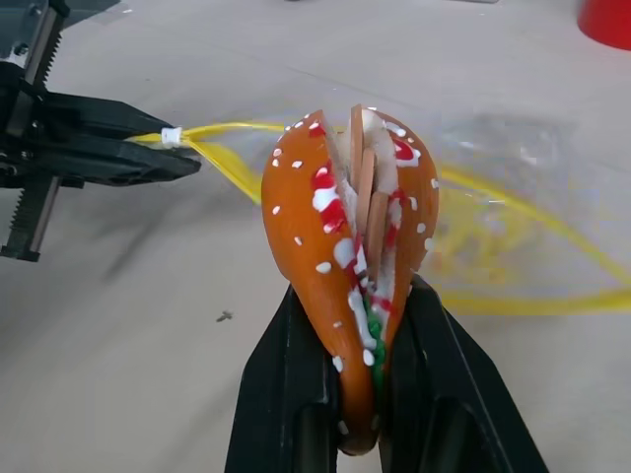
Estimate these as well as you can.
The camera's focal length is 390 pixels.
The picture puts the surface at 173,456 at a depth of 16.1 cm.
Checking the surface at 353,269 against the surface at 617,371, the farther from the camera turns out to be the surface at 617,371.
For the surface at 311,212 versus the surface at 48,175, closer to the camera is the surface at 311,212.
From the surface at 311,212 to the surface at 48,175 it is 16.2 cm.
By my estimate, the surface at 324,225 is 6.5 cm from the camera.
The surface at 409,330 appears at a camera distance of 6.8 cm.
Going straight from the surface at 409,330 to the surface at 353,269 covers 1.6 cm.
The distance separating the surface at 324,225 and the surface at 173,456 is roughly 14.7 cm.
